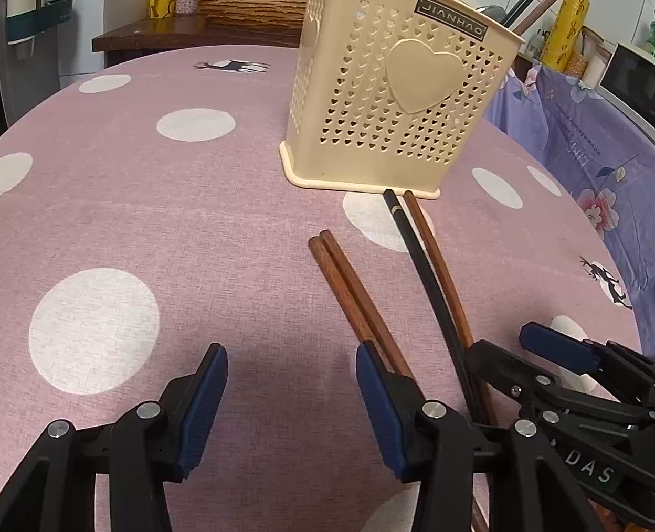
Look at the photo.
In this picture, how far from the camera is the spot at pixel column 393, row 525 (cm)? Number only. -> 9.9
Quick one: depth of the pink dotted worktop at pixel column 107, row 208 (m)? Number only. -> 0.163
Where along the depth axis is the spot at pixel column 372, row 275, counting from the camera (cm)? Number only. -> 18.3
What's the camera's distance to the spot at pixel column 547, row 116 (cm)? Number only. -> 76.2
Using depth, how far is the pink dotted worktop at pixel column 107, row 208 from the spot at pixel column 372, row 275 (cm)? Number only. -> 16.6
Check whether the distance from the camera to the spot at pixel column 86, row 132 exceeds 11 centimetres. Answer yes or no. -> Yes.
